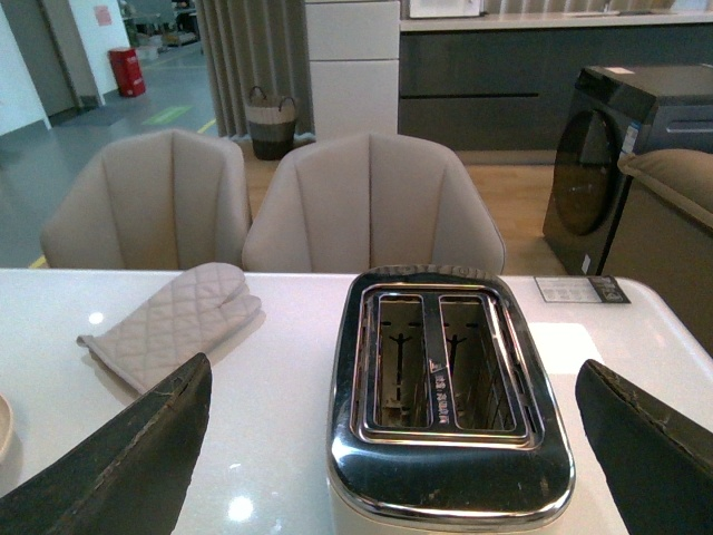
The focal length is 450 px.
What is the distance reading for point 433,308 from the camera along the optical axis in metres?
0.387

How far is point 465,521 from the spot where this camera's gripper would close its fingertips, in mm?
182

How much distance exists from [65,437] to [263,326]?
27.3cm

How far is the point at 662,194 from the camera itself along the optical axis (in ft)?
4.510

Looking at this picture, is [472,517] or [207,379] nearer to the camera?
[207,379]

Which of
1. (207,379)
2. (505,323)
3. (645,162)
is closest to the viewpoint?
(207,379)

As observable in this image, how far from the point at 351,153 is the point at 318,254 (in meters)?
0.213

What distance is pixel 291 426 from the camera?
1.669ft

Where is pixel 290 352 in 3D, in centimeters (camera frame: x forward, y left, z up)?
(61.0, 9.1, -11.0)

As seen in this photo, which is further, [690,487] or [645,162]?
[645,162]

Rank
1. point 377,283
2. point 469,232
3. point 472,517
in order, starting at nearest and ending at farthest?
1. point 472,517
2. point 377,283
3. point 469,232

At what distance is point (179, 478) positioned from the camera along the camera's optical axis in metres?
0.085

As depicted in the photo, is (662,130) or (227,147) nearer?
(227,147)

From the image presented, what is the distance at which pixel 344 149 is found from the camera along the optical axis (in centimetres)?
87.2

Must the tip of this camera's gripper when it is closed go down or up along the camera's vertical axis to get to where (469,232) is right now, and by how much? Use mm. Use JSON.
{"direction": "up", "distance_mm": 99}

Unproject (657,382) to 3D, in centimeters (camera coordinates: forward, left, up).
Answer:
(55.9, -38.4, -14.0)

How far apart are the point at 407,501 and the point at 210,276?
1.809ft

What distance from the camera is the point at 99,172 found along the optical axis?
3.106 feet

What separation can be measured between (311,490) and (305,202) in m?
0.568

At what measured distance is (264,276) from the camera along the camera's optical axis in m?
0.779

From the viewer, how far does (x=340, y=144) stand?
871mm

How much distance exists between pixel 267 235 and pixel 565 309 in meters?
0.529

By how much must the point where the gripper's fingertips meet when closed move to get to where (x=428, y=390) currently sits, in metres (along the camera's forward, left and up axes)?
(0.206, -0.042, -0.059)

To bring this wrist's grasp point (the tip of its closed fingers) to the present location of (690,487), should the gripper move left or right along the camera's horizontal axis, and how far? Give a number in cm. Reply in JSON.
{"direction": "right", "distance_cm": 4.6}

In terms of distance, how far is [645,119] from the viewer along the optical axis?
1.508 metres

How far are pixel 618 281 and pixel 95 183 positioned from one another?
1.042 meters

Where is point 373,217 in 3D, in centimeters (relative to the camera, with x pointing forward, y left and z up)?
(90.2, -3.5, 11.1)
